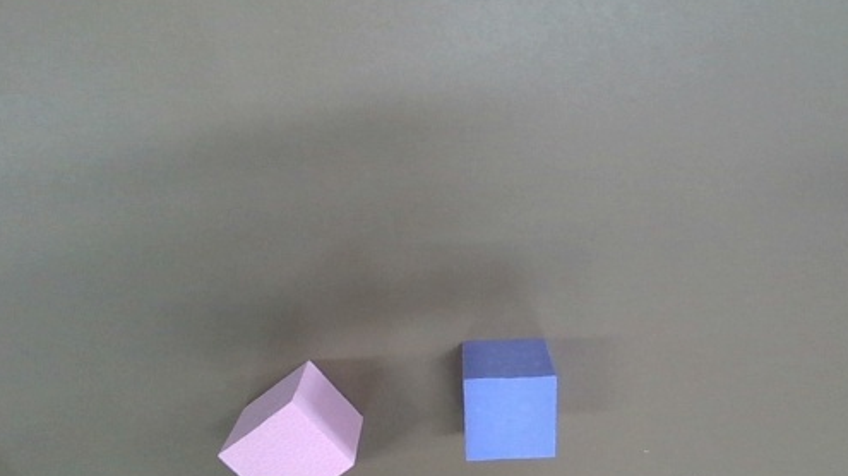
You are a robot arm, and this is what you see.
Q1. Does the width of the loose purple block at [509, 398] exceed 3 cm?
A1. yes

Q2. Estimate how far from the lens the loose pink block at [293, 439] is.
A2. Roughly 41.4 cm.

